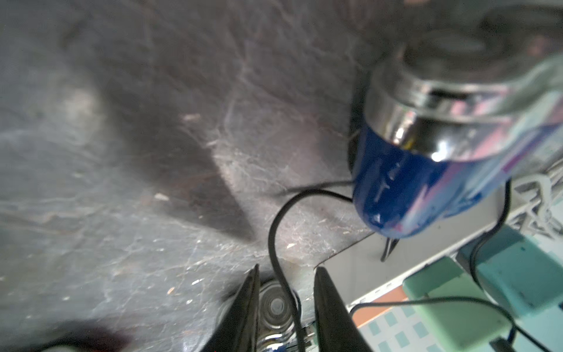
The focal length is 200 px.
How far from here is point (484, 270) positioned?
13.8cm

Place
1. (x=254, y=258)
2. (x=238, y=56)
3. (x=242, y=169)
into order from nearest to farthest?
(x=238, y=56)
(x=242, y=169)
(x=254, y=258)

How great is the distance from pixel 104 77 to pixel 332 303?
8.0 cm

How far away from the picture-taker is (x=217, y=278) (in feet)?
0.36

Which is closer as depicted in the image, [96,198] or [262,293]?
[96,198]

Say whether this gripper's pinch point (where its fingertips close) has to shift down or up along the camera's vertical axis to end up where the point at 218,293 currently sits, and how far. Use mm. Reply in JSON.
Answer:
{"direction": "down", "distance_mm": 22}

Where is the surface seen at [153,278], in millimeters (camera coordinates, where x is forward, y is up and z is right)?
(89, -45, -59)

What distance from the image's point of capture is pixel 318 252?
0.14 meters

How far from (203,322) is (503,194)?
0.23m

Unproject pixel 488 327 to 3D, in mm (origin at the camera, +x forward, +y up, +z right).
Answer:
(122, -91, 127)

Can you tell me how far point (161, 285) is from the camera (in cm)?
9.4

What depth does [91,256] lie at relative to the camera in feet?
0.22

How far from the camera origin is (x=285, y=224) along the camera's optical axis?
99 mm

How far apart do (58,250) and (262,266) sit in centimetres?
8.9

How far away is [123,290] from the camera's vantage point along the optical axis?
8.7 centimetres

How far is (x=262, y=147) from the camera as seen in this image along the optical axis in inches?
2.51

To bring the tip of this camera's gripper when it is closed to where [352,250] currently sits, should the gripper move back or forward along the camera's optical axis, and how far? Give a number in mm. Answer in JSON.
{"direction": "forward", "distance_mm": 57}

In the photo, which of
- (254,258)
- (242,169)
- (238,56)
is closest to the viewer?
(238,56)

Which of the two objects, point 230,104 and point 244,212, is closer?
point 230,104

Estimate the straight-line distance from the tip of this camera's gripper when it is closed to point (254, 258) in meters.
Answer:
0.02

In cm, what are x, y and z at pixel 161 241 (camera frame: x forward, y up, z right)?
(7.5, -2.5, -4.7)

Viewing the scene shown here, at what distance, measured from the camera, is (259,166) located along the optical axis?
0.224 feet

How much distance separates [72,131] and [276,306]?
0.13 meters

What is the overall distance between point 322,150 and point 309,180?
0.01 metres

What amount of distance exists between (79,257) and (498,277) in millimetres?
227

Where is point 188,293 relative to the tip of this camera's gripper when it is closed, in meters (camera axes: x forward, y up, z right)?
(0.014, -0.014, -0.053)
